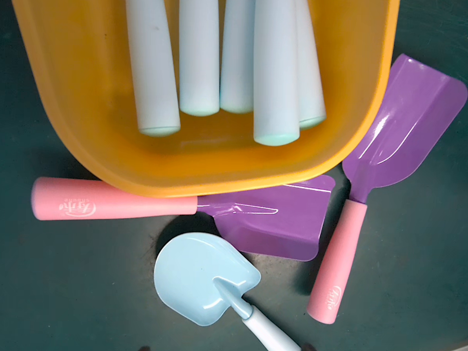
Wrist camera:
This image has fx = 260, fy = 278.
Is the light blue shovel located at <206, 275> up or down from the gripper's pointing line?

down

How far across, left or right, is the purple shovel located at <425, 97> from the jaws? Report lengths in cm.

right 14.7 cm

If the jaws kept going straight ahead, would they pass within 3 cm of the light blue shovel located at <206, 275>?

no

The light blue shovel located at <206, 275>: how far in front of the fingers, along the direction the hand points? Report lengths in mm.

104 mm

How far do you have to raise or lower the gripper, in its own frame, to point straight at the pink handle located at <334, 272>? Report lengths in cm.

down 7.5 cm

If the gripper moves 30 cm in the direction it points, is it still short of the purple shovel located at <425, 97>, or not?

no

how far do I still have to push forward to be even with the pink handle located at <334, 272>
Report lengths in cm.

11.4 cm

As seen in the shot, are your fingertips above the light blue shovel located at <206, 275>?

no

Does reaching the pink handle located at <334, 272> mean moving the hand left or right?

right

